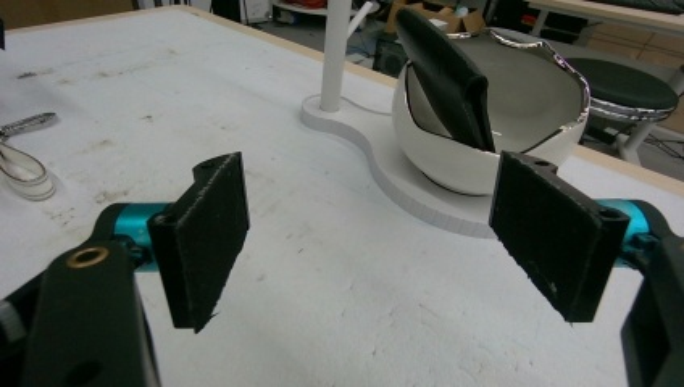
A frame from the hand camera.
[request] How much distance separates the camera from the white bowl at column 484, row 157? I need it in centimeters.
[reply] 22.1
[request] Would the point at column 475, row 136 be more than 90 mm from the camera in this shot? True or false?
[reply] True.
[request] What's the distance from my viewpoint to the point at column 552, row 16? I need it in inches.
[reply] 60.9
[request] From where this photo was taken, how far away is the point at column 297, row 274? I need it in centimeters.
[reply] 22.0
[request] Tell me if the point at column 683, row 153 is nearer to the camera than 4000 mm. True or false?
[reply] True.
